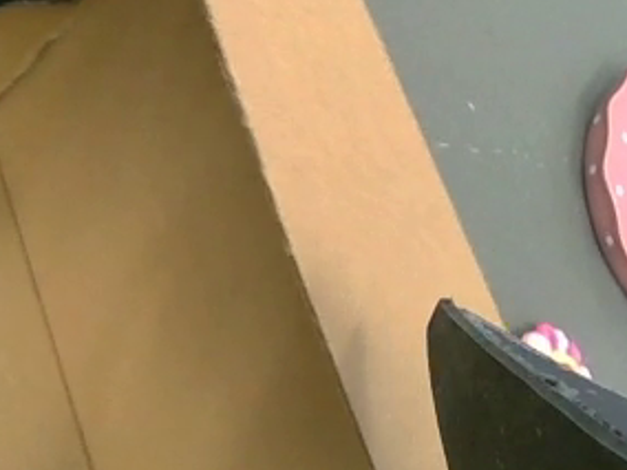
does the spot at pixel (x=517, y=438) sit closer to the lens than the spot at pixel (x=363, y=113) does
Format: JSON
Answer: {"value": true}
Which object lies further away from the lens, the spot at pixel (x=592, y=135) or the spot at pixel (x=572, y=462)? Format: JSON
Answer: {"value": "spot at pixel (x=592, y=135)"}
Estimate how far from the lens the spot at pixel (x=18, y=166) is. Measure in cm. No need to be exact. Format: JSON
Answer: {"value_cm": 33}
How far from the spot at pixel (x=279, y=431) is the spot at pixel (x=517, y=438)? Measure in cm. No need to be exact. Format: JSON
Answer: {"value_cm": 15}
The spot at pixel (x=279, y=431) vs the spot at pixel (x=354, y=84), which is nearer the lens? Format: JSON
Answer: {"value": "spot at pixel (x=354, y=84)"}
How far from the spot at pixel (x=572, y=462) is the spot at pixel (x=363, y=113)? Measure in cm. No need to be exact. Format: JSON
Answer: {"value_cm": 12}
